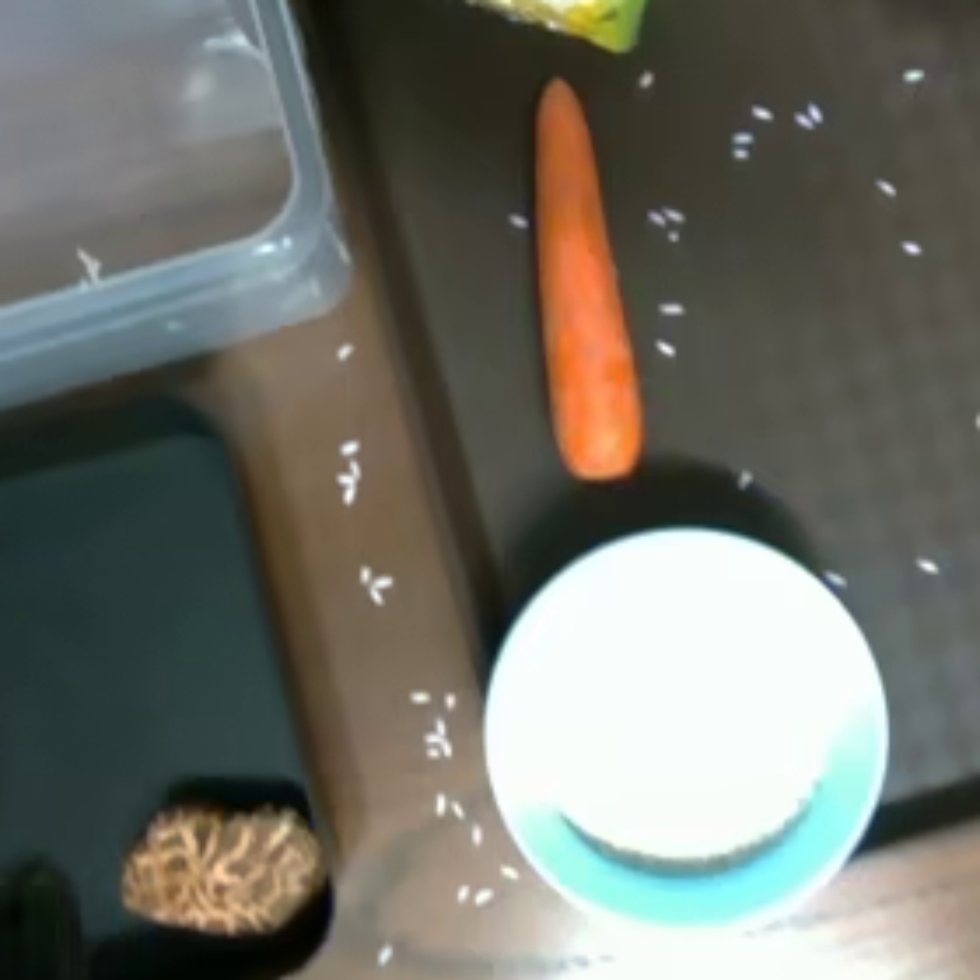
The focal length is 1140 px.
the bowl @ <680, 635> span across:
11.9 cm
